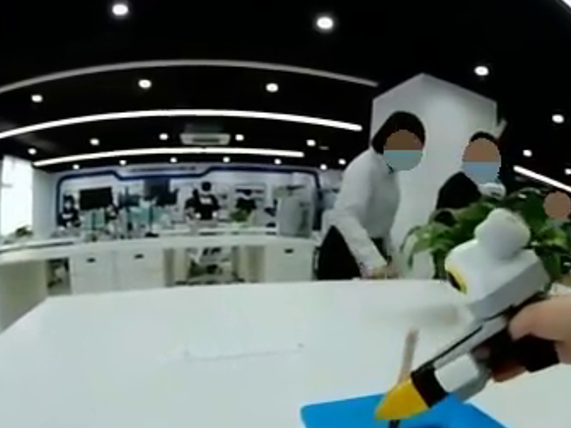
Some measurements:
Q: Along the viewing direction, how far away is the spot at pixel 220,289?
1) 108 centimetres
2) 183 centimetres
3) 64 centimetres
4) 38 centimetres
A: 1
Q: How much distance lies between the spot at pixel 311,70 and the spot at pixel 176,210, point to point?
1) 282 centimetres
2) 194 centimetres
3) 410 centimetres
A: 1
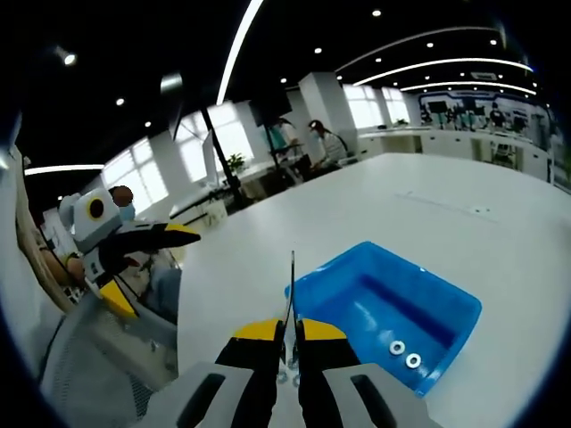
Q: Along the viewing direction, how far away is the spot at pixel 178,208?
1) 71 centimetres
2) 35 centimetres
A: 1
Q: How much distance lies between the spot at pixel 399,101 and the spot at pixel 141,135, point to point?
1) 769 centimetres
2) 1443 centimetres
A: 1
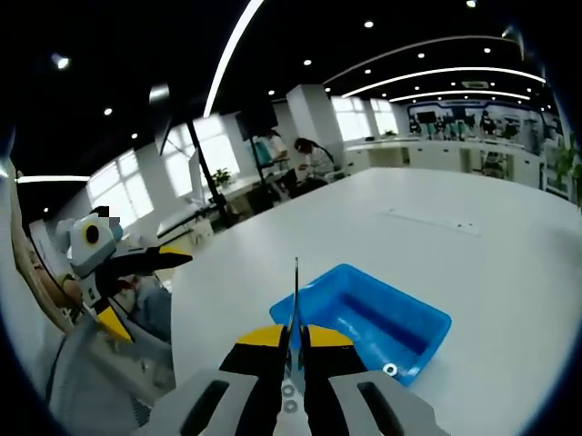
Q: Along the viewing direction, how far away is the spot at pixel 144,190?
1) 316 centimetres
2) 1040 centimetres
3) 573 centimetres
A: 1
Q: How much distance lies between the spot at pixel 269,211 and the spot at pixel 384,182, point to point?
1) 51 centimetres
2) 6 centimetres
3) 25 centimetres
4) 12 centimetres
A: 1
